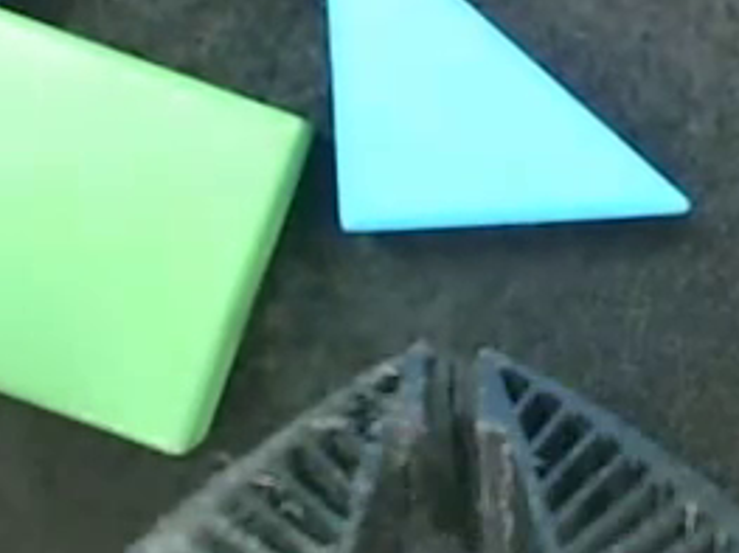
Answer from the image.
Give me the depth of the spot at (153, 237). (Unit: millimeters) 135
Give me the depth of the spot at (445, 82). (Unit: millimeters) 127
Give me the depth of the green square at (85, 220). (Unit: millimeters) 136
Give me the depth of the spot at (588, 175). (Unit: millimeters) 125
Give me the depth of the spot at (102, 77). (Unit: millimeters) 134
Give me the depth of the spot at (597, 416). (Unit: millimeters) 114
